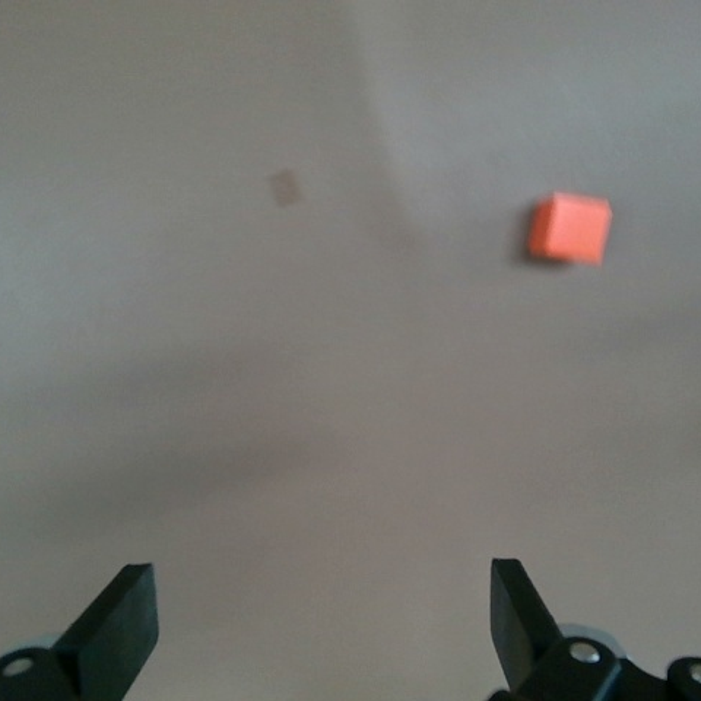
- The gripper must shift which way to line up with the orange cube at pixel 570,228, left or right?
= right
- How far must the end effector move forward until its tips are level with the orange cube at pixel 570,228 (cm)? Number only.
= 33.6
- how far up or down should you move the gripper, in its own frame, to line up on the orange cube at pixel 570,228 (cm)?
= up: 14.4
